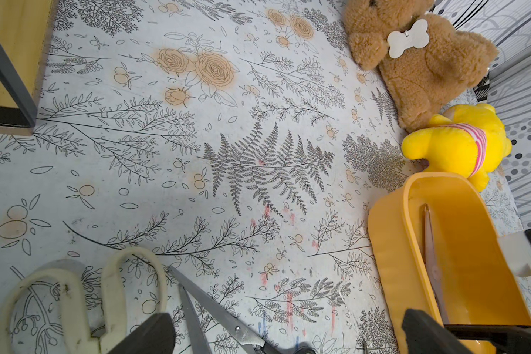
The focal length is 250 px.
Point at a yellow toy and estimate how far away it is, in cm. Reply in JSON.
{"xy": [462, 142], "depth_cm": 32.3}
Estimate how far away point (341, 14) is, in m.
0.431
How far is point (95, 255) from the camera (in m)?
0.170
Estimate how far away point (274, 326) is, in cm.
21.0
